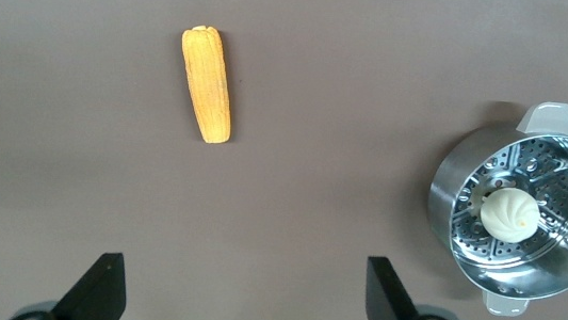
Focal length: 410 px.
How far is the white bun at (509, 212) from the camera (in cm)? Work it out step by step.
Real span ≈ 7.9 cm
Edge pixels: (509, 188), (509, 243)
Apparent span = 243 - 188 = 55 px
Depth = focal length * real span / apparent span = 410 * 7.9 / 55 = 58.9 cm
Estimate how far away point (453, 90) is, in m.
0.59
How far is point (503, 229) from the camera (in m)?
0.58
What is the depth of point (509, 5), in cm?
56.2
